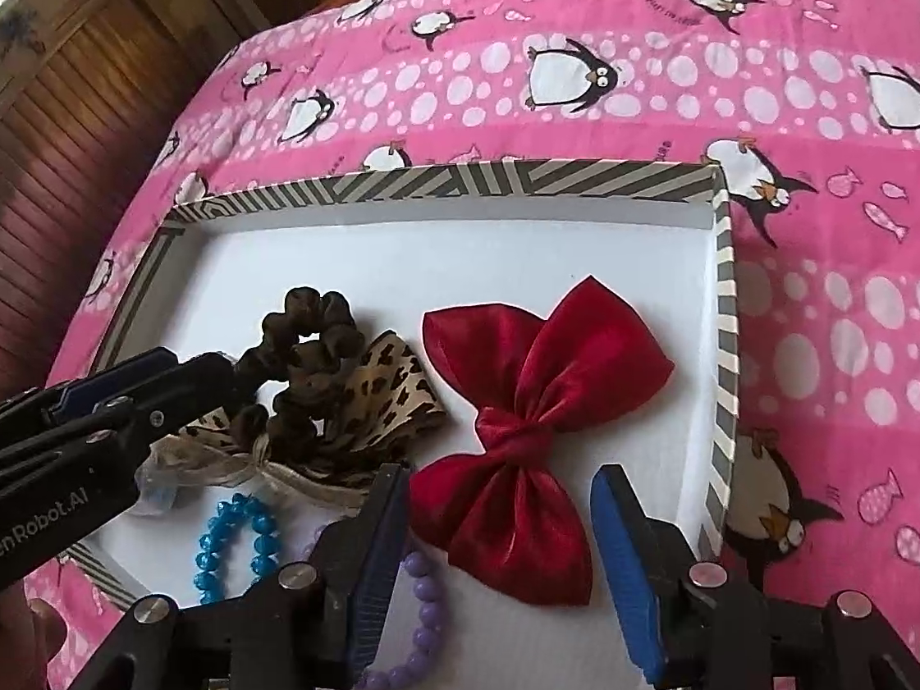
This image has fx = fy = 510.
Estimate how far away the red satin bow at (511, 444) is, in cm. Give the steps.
Physical span ≈ 10.0 cm
Edges: (465, 572), (566, 294)
Span in pixels = √((566 − 465)² + (572 − 294)²) = 296 px
Depth = focal length × physical span / span in pixels = 510 × 10.0 / 296 = 17.2 cm
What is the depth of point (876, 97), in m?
0.18
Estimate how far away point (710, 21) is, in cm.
22.7
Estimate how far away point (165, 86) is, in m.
0.49
